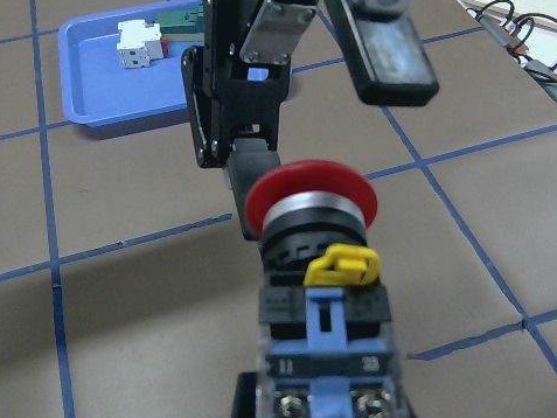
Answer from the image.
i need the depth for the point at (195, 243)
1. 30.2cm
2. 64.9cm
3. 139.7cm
2
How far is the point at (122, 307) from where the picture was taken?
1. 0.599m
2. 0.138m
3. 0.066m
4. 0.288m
1
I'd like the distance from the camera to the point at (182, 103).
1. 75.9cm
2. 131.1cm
1
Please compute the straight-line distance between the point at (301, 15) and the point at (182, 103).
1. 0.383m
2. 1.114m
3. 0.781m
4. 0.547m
4
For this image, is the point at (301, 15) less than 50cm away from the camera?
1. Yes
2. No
1
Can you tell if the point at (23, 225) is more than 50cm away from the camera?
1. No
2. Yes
2
